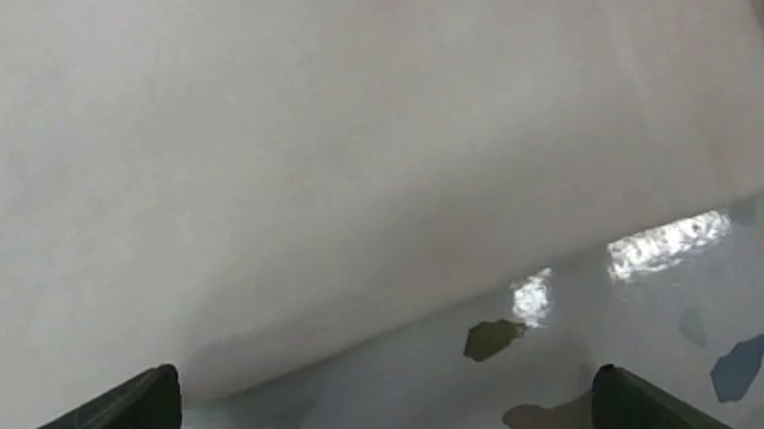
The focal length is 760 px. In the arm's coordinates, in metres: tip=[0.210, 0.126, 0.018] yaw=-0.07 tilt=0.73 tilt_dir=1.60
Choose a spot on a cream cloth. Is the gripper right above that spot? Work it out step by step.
Cream cloth: pixel (221, 100)
Going straight down, the gripper lands at: (389, 379)
Offset right in the image ≈ -0.033 m
Offset up in the image ≈ 0.056 m
Image right, in the arm's axes = (cos(yaw), sin(yaw)) = (cos(-0.07), sin(-0.07)) = (0.998, -0.070)
Image up, in the arm's axes = (-sin(yaw), cos(yaw)) = (0.070, 0.998)
Move = offset right · image right + offset up · image up = -0.033 · (0.998, -0.070) + 0.056 · (0.070, 0.998) = (-0.029, 0.058) m
Target = tip + move = (0.210, 0.126) + (-0.029, 0.058) = (0.181, 0.184) m
Length of the move = √((-0.029)² + 0.058²) = 0.065 m
Lined up (within 0.02 m)? 0.065 ≥ 0.02, so no
